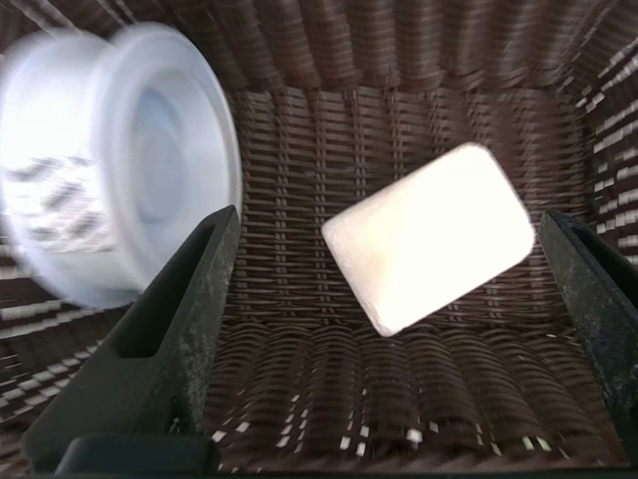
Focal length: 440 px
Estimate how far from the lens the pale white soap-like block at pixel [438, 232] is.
19.6cm

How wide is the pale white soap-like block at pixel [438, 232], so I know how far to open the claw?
6.0cm

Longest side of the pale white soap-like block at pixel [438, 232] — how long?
8.6cm

